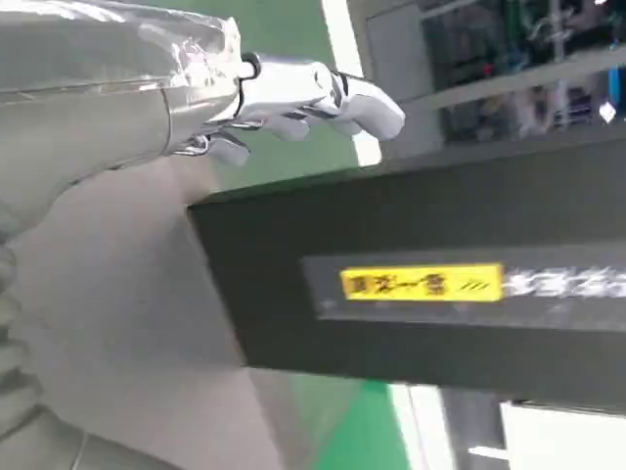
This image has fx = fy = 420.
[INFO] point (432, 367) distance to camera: 28.1 cm
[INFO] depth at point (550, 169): 20.6 cm
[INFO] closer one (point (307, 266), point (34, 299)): point (34, 299)
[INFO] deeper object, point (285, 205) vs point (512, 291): point (285, 205)
